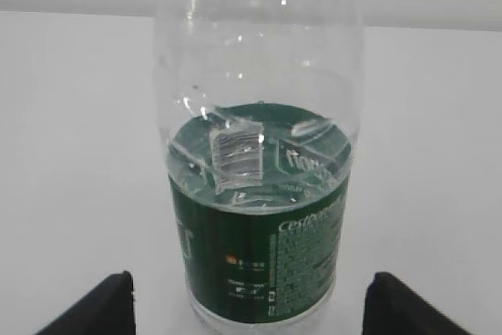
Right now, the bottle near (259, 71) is twenty-six centimetres from the gripper tips.
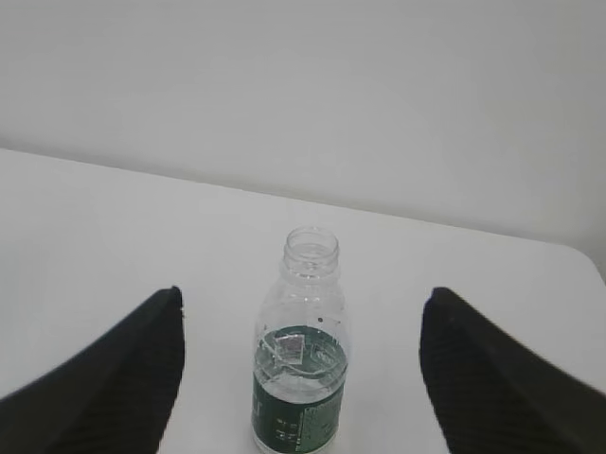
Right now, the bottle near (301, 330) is fourteen centimetres from the gripper tips.
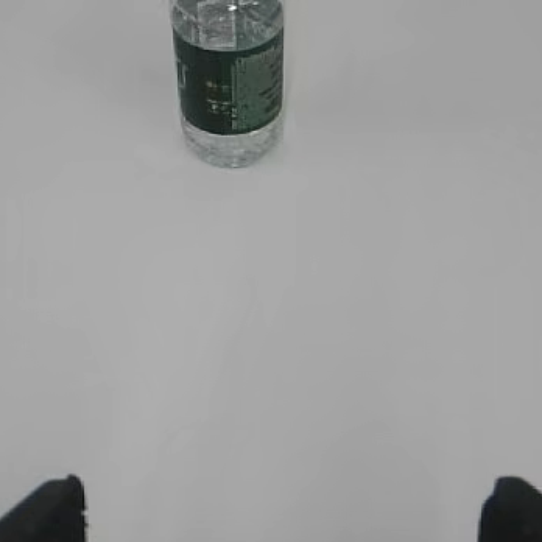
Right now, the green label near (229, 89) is thirty-three centimetres from the gripper tips.
